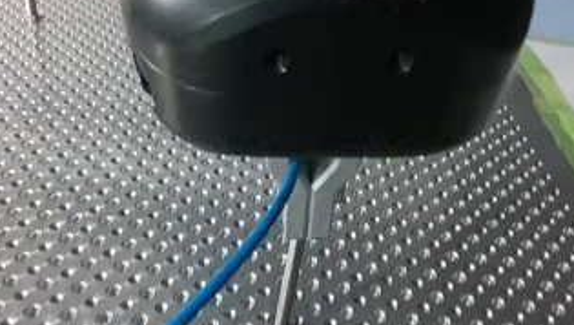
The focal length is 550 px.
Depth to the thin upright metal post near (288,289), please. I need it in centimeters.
~28.8 cm
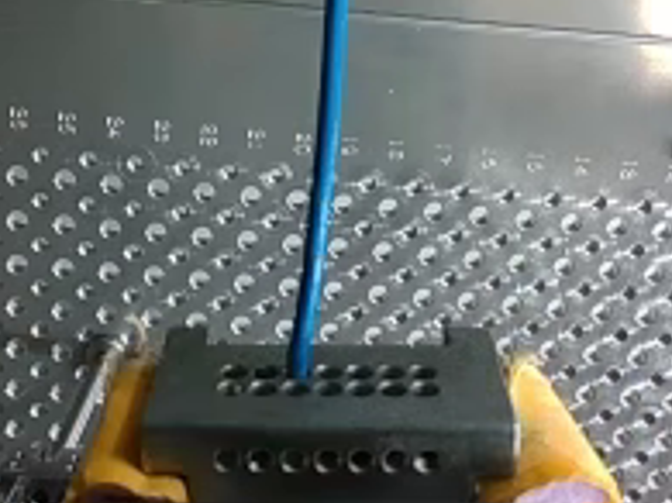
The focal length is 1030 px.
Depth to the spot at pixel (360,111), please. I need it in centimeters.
~43.6 cm
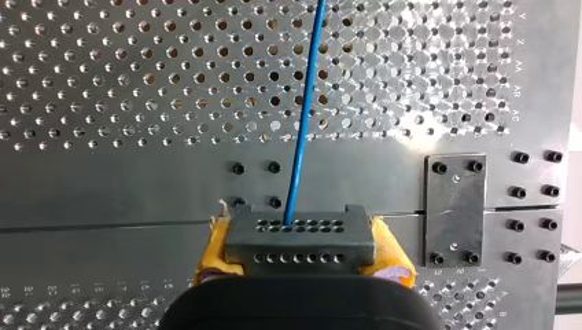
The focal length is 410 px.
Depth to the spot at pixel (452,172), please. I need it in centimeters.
~35.1 cm
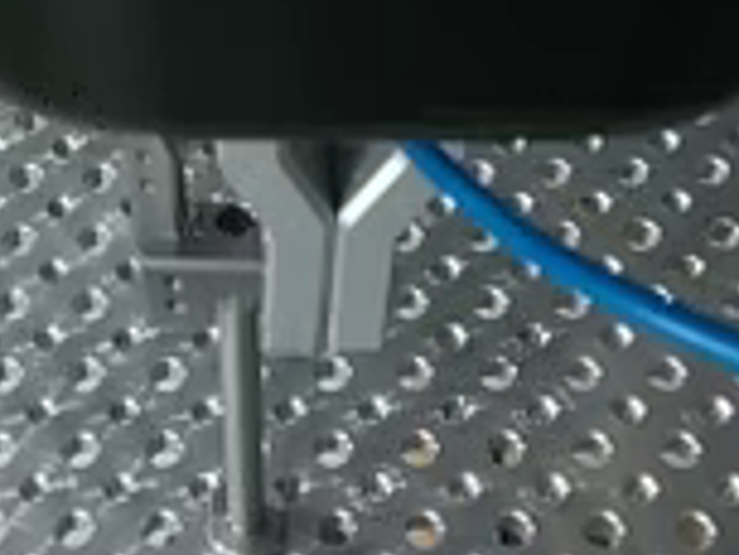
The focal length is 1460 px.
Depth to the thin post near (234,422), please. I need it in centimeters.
~28.4 cm
